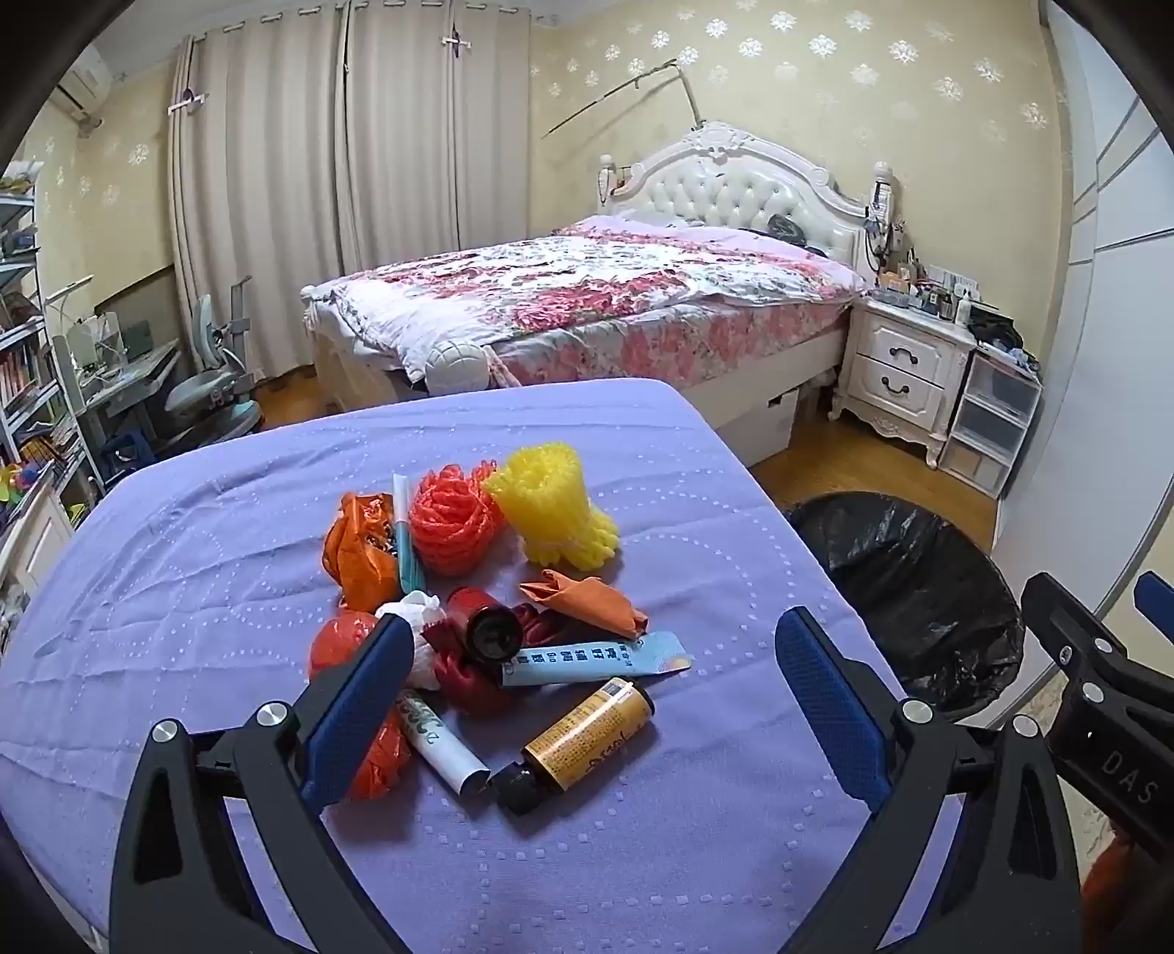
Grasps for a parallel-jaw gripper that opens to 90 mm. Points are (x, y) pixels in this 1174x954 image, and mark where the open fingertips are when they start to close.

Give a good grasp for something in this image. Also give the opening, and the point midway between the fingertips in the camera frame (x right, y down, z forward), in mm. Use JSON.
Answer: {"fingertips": [[482, 541], [601, 477]], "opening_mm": 78, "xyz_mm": [-25, 7, 234]}

